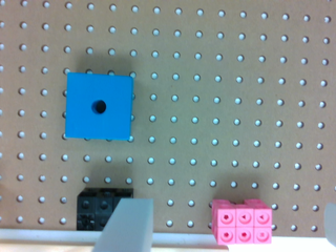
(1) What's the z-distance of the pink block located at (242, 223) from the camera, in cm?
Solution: Relative to the camera, the pink block located at (242, 223) sits at a depth of 35.2 cm.
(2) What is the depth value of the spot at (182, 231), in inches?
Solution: The spot at (182, 231) sits 15.3 in from the camera.
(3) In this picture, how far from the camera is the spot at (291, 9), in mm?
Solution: The estimated depth of the spot at (291, 9) from the camera is 382 mm.
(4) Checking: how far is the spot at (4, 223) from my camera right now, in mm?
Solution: Looking through the camera, the spot at (4, 223) is about 382 mm away.
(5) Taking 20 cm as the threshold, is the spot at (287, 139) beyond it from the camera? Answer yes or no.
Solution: yes
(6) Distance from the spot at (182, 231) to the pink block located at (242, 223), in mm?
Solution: The actual distance between the pink block located at (242, 223) and the spot at (182, 231) is close to 77 mm.
